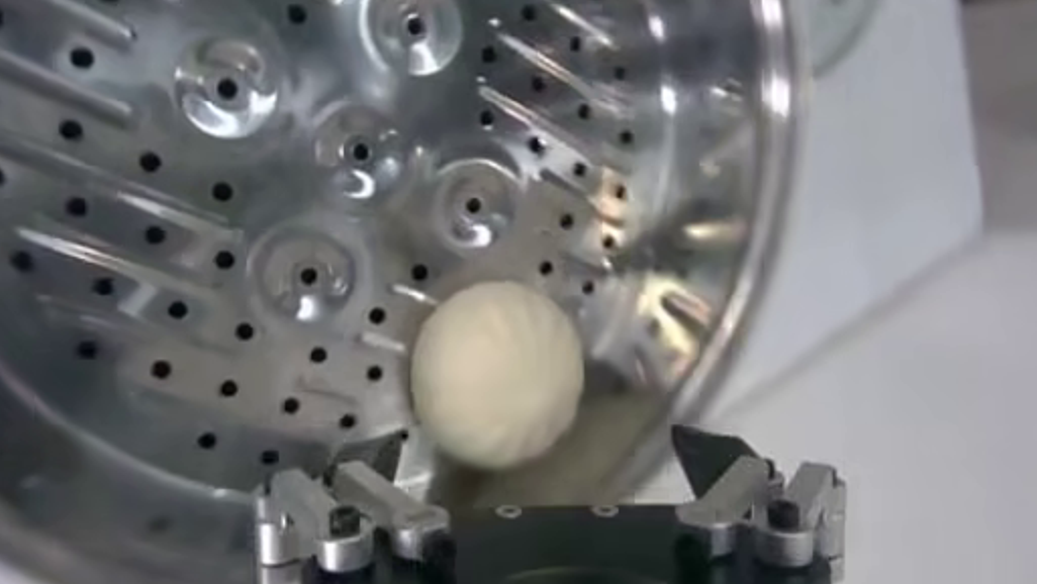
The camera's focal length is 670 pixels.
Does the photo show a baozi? yes
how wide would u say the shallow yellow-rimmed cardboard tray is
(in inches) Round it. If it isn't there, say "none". none
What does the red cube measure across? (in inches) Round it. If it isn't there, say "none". none
